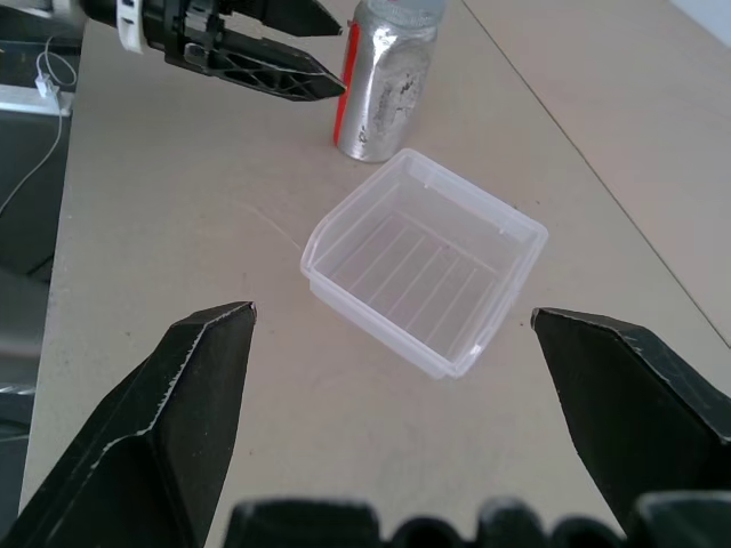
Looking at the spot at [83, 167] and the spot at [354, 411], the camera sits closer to the spot at [354, 411].
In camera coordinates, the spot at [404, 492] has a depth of eight inches.
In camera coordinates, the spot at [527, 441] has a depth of nine inches.
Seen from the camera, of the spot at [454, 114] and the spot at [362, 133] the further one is the spot at [454, 114].
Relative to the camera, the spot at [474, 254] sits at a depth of twelve inches.
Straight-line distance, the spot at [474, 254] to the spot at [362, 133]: four inches.
